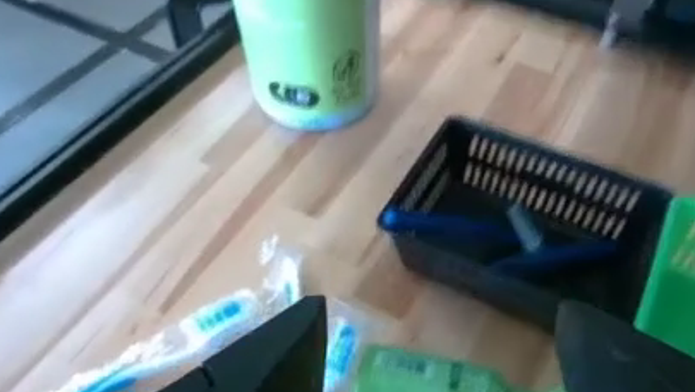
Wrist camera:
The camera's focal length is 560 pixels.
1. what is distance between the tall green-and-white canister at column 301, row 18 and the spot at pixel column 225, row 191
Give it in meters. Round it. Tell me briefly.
Close to 0.14 m.
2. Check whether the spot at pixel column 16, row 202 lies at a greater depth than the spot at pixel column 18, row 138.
no
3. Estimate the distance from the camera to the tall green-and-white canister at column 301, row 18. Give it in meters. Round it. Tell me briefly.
About 0.39 m from the camera.
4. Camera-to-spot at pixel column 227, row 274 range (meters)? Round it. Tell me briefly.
About 0.37 m from the camera.
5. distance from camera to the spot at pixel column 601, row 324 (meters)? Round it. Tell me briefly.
0.09 m from the camera.
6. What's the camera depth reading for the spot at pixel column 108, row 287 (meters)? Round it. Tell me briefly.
Approximately 0.37 m.
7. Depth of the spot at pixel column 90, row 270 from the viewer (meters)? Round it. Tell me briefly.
Roughly 0.38 m from the viewpoint.
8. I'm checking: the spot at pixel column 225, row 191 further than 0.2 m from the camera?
yes
